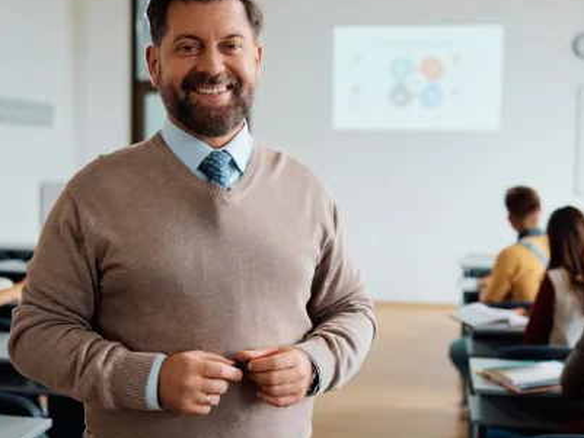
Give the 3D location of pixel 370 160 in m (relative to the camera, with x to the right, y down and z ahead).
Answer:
(0.77, -0.57, 7.68)

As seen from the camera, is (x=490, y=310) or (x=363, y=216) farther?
(x=363, y=216)

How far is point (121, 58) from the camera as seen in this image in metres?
8.03

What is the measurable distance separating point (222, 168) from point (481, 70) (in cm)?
661

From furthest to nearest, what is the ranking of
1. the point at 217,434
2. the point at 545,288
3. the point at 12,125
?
the point at 12,125
the point at 545,288
the point at 217,434

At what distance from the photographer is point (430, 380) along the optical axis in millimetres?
5138

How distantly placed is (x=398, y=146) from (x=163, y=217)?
6596 millimetres

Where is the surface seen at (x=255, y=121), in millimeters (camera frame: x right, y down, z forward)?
(-364, -975, 7860)

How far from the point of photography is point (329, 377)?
3.99ft

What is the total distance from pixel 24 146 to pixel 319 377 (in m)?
6.55

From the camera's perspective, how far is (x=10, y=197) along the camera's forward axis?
698 cm

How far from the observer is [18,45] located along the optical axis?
704 centimetres

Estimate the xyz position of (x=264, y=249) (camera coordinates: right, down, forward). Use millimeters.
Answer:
(-43, 47, 1212)

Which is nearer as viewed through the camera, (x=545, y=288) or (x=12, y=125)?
(x=545, y=288)

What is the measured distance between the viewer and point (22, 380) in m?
2.98

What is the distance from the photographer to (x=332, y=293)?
135 centimetres

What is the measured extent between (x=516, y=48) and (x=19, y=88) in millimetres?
4584

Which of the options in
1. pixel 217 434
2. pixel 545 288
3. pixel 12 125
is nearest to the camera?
pixel 217 434

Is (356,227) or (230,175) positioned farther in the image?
(356,227)

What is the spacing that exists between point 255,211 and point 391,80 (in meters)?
6.60

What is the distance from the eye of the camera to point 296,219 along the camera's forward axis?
4.18ft

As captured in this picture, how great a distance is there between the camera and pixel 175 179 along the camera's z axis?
1.22 m

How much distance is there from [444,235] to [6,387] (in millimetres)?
5351
